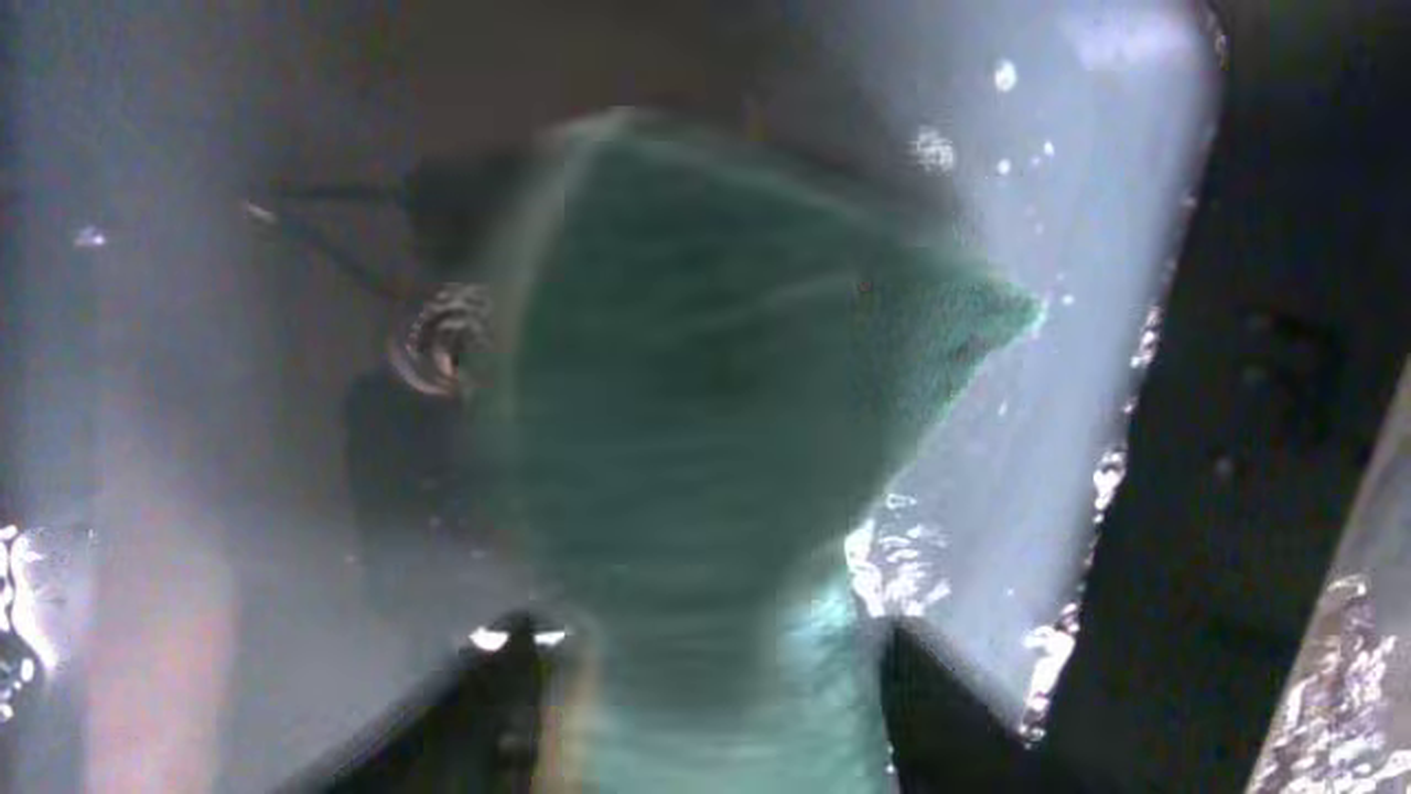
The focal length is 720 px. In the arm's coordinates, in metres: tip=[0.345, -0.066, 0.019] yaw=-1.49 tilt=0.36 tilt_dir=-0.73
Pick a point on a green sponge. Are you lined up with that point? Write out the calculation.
Green sponge: at (728, 420)
Going straight down, the gripper lands at: (669, 577)
Offset right in the picture ≈ 0.010 m
Offset up in the picture ≈ 0.026 m
Picture right, in the arm's axes = (cos(yaw), sin(yaw)) = (cos(-1.49), sin(-1.49)) = (0.081, -0.997)
Picture up, in the arm's axes = (-sin(yaw), cos(yaw)) = (0.997, 0.081)
Move = offset right × picture right + offset up × picture up = 0.010 × (0.081, -0.997) + 0.026 × (0.997, 0.081) = (0.027, -0.008) m
New position = tip + move = (0.345, -0.066) + (0.027, -0.008) = (0.372, -0.074) m
Distance to move = √(0.027² + (-0.008)²) = 0.028 m
Lined up (within 0.02 m)? 0.028 ≥ 0.02, so no
